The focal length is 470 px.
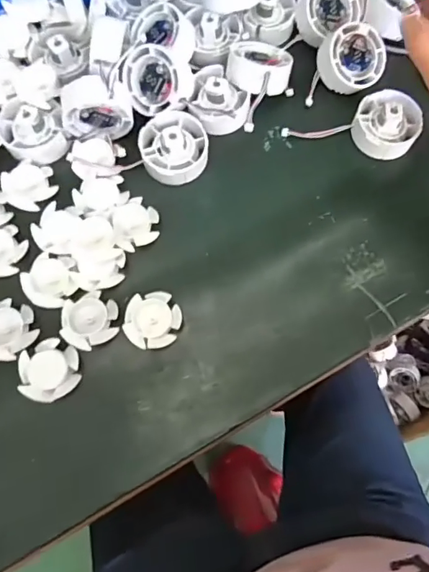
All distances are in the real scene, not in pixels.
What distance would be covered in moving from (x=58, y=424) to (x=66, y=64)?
0.294 m

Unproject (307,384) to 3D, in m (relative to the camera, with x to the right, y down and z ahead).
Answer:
(0.068, 0.072, 0.346)

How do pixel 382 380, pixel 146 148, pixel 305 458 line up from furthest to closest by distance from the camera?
pixel 382 380
pixel 305 458
pixel 146 148

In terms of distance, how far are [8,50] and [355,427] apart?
1.717ft

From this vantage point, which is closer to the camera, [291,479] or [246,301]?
[246,301]

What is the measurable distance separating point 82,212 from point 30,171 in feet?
0.188

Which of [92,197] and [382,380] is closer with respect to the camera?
[92,197]

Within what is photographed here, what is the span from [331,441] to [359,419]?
4.2 centimetres

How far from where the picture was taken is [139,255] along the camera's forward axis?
14.76 inches

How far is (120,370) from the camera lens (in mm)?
352

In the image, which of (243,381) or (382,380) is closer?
(243,381)

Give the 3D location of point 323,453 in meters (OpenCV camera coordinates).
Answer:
(0.128, 0.195, 0.554)

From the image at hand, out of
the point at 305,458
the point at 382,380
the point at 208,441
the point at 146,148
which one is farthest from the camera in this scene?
the point at 382,380

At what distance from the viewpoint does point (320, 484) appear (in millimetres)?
545

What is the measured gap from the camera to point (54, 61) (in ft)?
1.297

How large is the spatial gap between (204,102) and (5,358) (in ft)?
0.831

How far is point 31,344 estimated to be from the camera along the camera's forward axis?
0.348 meters

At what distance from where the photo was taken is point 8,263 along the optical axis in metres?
0.365

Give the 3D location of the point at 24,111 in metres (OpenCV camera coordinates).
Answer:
(-0.149, -0.137, 0.371)

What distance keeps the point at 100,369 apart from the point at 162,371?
0.152 feet

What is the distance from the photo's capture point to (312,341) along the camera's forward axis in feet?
1.150

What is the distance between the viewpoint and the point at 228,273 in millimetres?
361

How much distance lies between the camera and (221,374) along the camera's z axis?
34.5 cm
